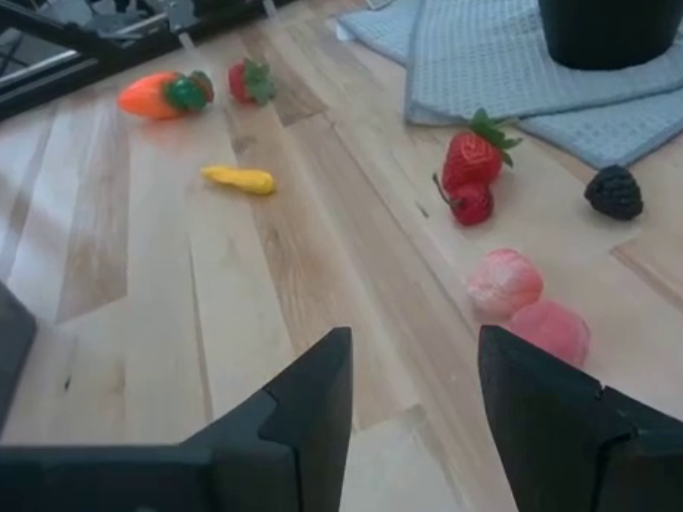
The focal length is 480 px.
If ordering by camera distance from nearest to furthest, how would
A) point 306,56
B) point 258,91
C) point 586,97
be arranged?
1. point 586,97
2. point 258,91
3. point 306,56

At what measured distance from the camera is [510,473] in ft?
0.281

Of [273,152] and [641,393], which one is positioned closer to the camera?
[641,393]

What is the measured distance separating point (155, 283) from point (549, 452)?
270 mm

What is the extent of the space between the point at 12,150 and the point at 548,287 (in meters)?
0.541

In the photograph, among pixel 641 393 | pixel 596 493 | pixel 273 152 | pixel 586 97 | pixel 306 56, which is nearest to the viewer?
pixel 596 493

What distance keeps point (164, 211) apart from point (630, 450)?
0.342 meters

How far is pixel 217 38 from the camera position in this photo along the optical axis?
22.67 inches

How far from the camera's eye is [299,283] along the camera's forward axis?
263mm

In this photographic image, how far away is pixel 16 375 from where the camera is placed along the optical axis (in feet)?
0.885

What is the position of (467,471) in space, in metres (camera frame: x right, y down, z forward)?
(0.046, 0.079, 0.172)

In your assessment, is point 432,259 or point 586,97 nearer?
point 432,259

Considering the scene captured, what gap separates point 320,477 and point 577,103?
0.299 metres

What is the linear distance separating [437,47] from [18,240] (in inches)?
14.38

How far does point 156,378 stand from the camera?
0.807 feet

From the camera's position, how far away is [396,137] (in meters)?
0.330

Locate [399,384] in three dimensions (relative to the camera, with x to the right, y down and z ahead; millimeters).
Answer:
(25, 55, 204)

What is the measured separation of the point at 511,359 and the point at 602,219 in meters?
0.182

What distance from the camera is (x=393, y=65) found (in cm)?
40.6

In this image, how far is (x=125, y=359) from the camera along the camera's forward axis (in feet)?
0.856

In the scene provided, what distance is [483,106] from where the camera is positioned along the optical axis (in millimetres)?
319

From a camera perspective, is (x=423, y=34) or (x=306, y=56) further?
(x=306, y=56)

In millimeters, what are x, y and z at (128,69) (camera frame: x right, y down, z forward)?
(-253, -222, 587)
